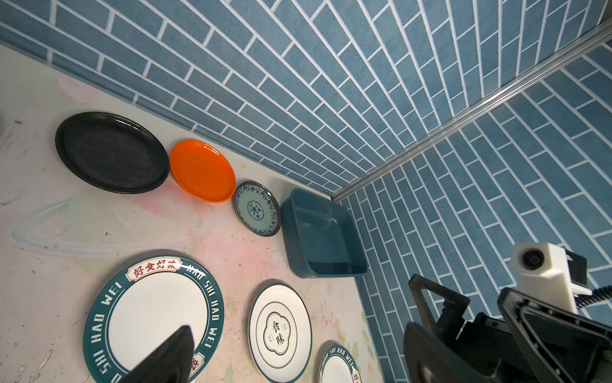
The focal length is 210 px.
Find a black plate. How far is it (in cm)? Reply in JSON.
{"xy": [109, 150], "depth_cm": 36.7}
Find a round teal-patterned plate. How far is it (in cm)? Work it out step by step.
Location: (256, 205)
Opposite edges: (237, 186), (277, 230)
Span in the image = sqrt((277 - 237)**2 + (230 - 186)**2) = 59 px
Actual span ~ 15.1 cm
Distance from the camera = focal length * actual span / span in the image = 210 * 15.1 / 59 = 53.7 cm
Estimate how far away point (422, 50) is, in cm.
49.4
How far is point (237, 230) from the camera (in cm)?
50.4
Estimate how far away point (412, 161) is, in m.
0.804
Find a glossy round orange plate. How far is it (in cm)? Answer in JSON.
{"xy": [202, 172], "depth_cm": 49.2}
